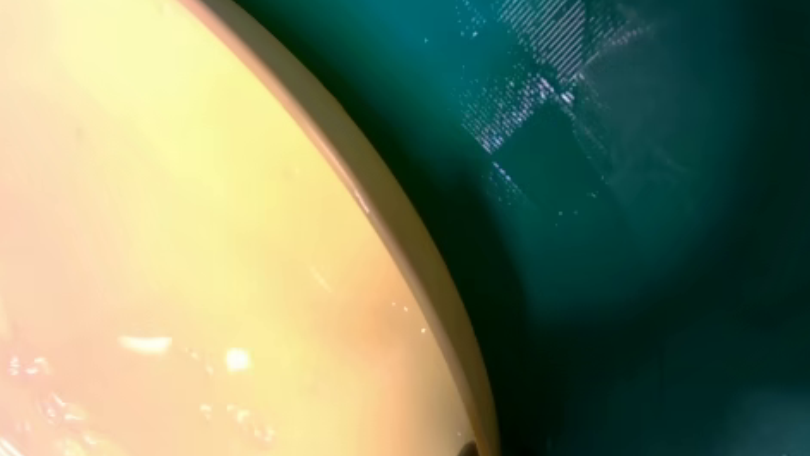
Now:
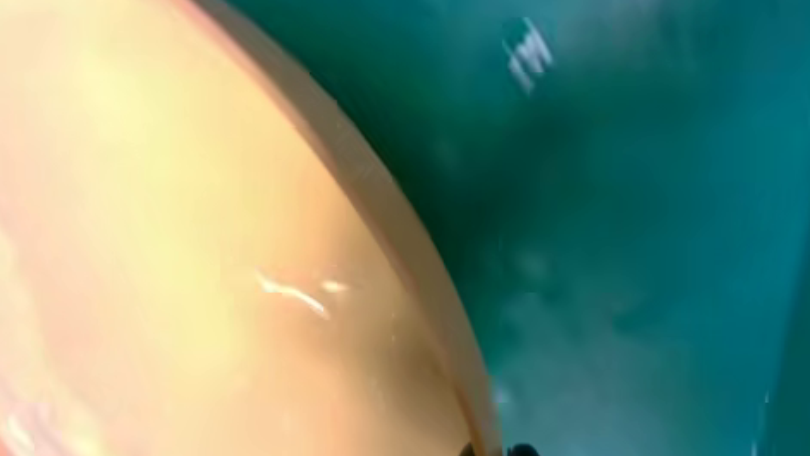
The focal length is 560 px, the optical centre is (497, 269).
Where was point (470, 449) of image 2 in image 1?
on the gripper
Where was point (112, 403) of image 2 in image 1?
out of view
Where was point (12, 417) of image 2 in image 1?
out of view
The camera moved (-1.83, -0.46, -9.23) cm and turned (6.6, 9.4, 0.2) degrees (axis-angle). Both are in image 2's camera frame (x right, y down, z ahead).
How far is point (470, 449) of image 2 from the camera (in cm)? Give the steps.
Match in image 1: it moves with the camera, so can't triangulate
Depth ≈ 8.8 cm
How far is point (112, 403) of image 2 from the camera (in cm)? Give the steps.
Match in image 1: out of view, so can't triangulate
Depth ≈ 13.5 cm
